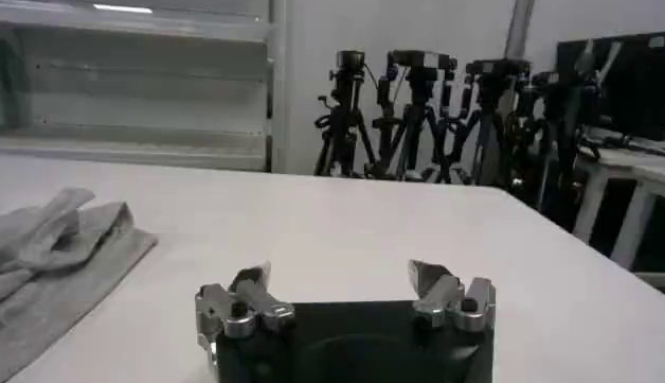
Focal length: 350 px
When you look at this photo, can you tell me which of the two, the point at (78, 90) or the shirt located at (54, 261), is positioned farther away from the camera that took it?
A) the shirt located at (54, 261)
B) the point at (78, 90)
B) the point at (78, 90)
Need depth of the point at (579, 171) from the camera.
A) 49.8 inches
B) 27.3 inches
A) 49.8 inches
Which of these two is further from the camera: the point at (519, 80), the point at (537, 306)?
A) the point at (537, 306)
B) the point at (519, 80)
B) the point at (519, 80)
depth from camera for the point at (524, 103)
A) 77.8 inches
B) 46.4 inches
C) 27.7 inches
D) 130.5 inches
B) 46.4 inches
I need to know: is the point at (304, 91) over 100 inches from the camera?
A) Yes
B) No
B) No
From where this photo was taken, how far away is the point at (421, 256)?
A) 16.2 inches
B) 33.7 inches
A) 16.2 inches
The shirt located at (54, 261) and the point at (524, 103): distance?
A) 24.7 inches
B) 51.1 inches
B) 51.1 inches
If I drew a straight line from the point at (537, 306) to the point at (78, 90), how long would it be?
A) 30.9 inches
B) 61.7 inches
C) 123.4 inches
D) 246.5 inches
B) 61.7 inches
